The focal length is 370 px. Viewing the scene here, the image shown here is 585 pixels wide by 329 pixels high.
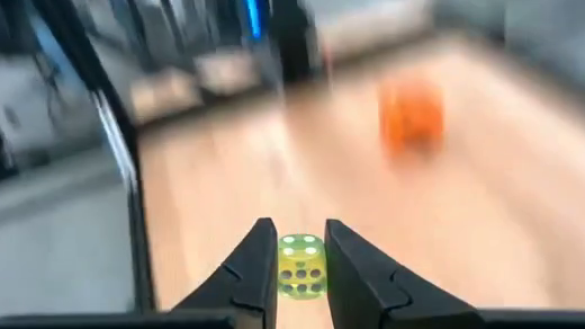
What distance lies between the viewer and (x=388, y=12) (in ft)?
2.983

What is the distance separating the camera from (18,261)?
1481 mm

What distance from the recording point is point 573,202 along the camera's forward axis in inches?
19.85

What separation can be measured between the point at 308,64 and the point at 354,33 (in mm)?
186

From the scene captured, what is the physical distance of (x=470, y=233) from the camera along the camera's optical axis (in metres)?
0.488

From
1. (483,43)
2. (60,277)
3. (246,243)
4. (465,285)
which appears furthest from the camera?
(60,277)

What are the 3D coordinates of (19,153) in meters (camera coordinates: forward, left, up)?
(0.675, 0.531, 0.021)

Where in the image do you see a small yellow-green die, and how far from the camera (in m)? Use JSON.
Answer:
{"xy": [300, 265], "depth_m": 0.093}

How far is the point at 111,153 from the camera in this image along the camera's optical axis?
0.657 metres

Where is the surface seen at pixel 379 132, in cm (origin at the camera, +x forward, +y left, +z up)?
(64.0, -14.8, 5.5)

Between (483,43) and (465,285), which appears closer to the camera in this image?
(465,285)

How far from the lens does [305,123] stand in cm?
68.1

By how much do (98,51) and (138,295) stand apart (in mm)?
387

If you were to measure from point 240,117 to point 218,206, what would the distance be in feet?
0.718

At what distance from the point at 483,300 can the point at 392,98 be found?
0.302m

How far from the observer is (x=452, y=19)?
0.846 m

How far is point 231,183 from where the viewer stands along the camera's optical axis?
602 mm

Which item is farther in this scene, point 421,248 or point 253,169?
point 253,169
